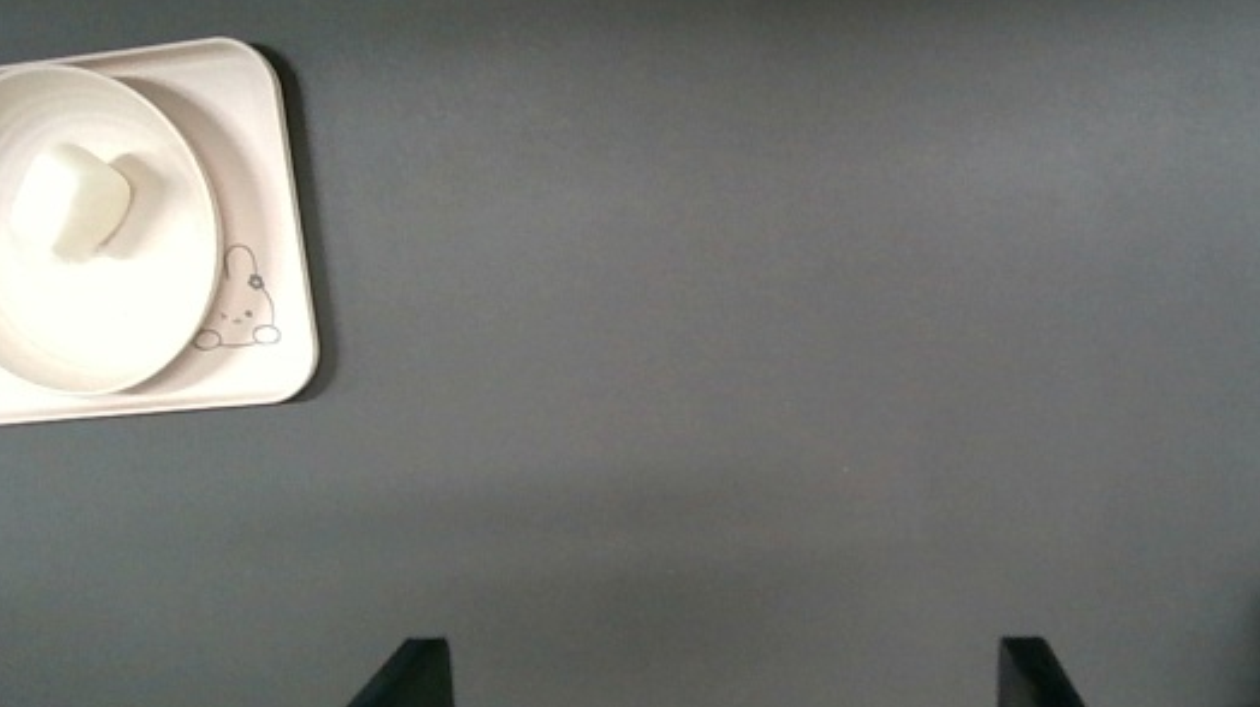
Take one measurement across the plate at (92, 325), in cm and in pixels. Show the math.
Actual size ≈ 19.9 cm
Edge pixels: (107, 78), (107, 393)
Size in the image = 393 − 78 = 315 px
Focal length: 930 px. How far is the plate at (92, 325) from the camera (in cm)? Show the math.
Distance = focal length × actual size ÷ size in the image = 930 × 19.9 ÷ 315 = 58.8 cm
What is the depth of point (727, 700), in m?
0.573
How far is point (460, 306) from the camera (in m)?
0.564
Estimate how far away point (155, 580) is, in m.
0.608
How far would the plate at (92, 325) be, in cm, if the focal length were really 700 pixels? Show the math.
Distance = focal length × actual size ÷ size in the image = 700 × 19.9 ÷ 315 = 44.2 cm
